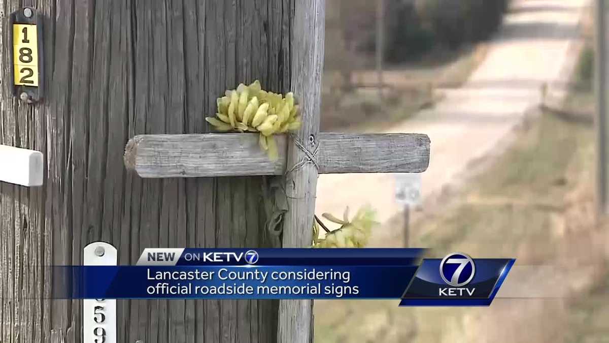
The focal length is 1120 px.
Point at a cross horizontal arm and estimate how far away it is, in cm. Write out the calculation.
Position in the image: (258, 161)
Edge pixels: (124, 157), (429, 152)
Size in pixels = sqrt((429 - 124)^2 + (157 - 152)^2) = 305 px
Physical size: about 30.3 cm
Depth = focal length * physical size / size in pixels = 1120 * 30.3 / 305 = 111.3 cm
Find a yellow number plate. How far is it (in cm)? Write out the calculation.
Position in the image: (25, 54)
Edge pixels: (24, 24), (27, 85)
Size in pixels = sqrt((27 - 24)^2 + (85 - 24)^2) = 61 px
Physical size: about 6.2 cm
Depth = focal length * physical size / size in pixels = 1120 * 6.2 / 61 = 113.8 cm
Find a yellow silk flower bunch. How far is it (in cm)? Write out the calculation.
Position in the image: (258, 114)
Edge pixels: (217, 105), (301, 123)
Size in pixels = sqrt((301 - 217)^2 + (123 - 105)^2) = 86 px
Physical size: about 8.6 cm
Depth = focal length * physical size / size in pixels = 1120 * 8.6 / 86 = 112.0 cm
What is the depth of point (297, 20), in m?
1.131
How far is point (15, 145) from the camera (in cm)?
113.8
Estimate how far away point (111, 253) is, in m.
1.120
